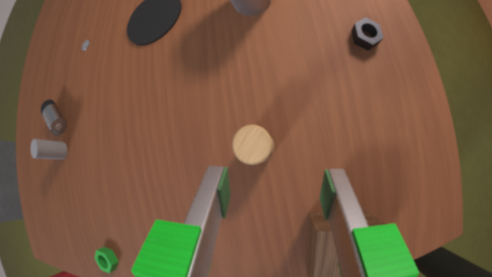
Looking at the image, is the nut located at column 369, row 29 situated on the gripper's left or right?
right
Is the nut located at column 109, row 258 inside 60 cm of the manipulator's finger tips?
yes
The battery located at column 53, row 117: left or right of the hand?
left
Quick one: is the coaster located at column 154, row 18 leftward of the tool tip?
yes
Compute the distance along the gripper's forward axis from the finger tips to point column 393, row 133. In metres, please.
~0.090 m
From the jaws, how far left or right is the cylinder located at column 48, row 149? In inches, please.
12.8 in to the left
